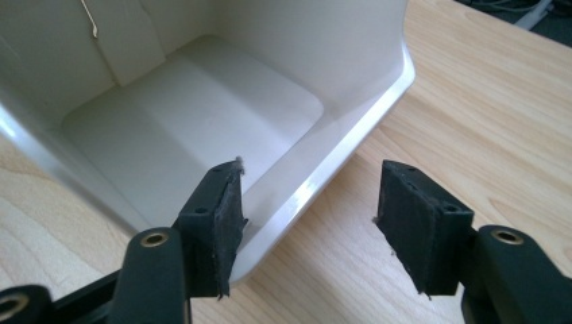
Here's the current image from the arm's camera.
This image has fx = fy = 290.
Need to know the nearer one: the surface at 495,68 or the surface at 381,154.
surface at 381,154
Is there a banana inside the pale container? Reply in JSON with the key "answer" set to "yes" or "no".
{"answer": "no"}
Need depth of the surface at 282,146 from the camera. Give it in centimeters. Just the number.
17.8
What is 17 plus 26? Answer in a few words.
43
Check whether the distance from the camera to the surface at 456,184 exceeds 8 centimeters.
Yes
I'd like the distance from the camera to the white drawer at pixel 203,127. Give it in centimeters. Just the number.
18.1
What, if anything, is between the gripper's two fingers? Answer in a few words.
the container's rim
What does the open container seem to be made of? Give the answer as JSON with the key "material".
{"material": "plastic"}
